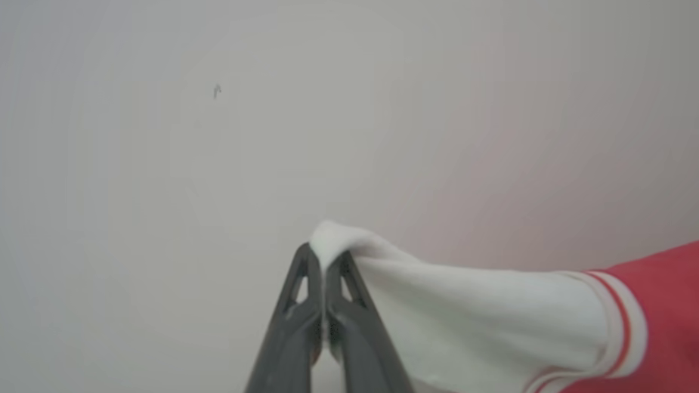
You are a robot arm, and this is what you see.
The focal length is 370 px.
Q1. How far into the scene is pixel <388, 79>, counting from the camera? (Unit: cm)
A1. 25.6 centimeters

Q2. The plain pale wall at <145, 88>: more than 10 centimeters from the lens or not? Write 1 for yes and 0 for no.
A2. 1

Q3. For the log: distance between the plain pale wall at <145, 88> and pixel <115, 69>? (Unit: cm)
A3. 2.7 centimeters

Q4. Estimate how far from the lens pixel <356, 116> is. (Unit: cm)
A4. 26.9 centimeters

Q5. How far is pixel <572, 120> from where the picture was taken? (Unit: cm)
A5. 26.3 centimeters

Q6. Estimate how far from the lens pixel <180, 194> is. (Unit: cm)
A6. 31.7 centimeters

